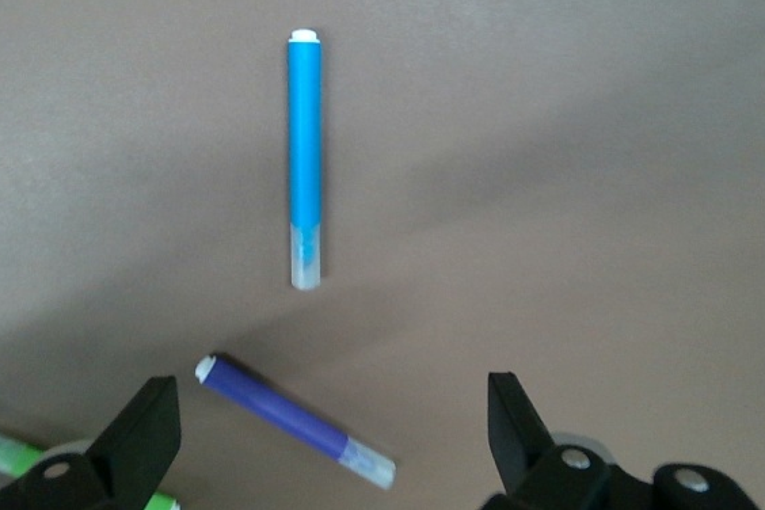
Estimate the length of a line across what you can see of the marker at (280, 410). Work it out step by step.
Real span ≈ 13.2 cm
Endpoints: (200, 363), (393, 476)
Apparent span = √((393 − 200)² + (476 − 363)²) = 224 px
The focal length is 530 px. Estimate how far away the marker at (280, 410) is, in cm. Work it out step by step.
Depth = focal length × real span / apparent span = 530 × 13.2 / 224 = 31.2 cm
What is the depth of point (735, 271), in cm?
30.1
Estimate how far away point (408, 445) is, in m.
0.316
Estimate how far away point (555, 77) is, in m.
0.272
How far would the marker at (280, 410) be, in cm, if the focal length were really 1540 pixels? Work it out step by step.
Depth = focal length × real span / apparent span = 1540 × 13.2 / 224 = 90.8 cm
